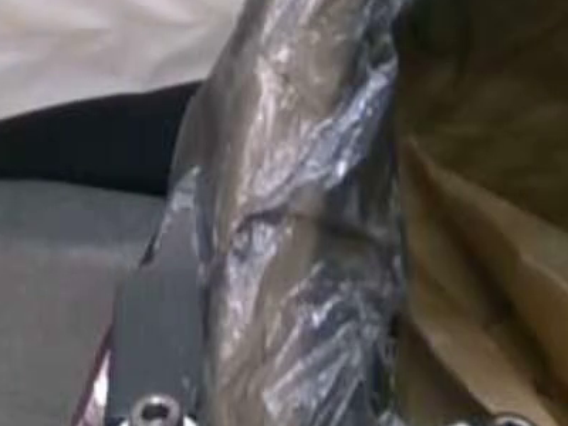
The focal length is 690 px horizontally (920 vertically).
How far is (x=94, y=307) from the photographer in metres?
0.428

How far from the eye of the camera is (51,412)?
1.571ft

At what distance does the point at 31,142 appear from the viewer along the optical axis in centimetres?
36.9

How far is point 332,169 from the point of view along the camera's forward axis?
10.5 centimetres

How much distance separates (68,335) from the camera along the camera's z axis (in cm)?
44.1

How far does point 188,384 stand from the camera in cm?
10.7

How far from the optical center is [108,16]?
0.273 m

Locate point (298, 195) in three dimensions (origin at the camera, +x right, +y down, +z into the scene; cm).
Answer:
(0.2, -0.2, 10.3)

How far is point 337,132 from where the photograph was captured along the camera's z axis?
0.352 feet

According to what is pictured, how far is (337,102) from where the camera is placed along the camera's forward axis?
109 mm
